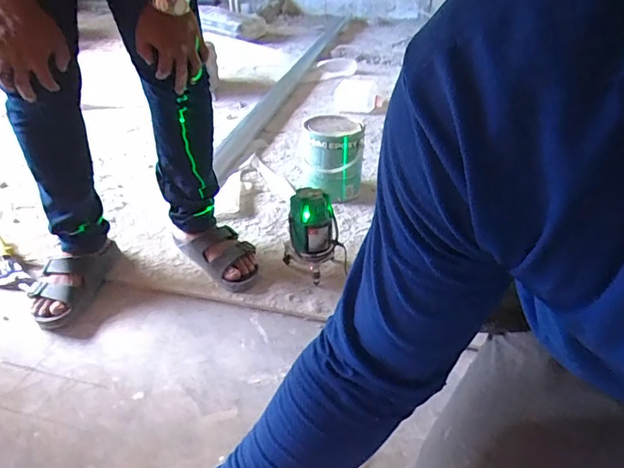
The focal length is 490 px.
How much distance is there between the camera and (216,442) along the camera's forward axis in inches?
28.95

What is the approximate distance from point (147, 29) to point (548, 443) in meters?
0.824

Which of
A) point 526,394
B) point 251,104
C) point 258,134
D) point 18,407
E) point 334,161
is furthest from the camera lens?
point 251,104

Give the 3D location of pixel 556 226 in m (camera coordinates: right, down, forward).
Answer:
(0.109, -0.003, 0.217)

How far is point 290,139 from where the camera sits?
5.981 feet

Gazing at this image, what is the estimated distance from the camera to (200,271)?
41.74 inches

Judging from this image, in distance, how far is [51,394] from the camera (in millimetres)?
807

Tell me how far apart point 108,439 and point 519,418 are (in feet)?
1.937

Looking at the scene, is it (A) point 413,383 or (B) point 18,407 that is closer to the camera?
(A) point 413,383

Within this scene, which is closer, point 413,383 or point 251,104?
point 413,383

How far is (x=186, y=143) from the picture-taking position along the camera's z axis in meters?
1.033

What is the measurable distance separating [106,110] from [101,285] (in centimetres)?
113.1

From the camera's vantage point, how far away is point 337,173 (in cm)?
130.9

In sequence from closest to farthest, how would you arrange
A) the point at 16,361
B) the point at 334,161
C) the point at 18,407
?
the point at 18,407
the point at 16,361
the point at 334,161

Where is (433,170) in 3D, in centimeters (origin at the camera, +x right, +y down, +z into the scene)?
(5.8, -3.1, 23.4)

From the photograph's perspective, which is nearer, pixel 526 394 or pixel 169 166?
pixel 526 394

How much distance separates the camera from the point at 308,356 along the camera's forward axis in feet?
1.376

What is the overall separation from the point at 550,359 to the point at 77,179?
923 mm

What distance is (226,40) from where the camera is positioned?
256.2 centimetres

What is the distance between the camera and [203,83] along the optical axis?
1046mm

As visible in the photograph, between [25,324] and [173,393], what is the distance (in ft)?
1.160

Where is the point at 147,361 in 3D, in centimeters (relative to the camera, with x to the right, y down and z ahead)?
(-29.3, 22.6, 86.5)
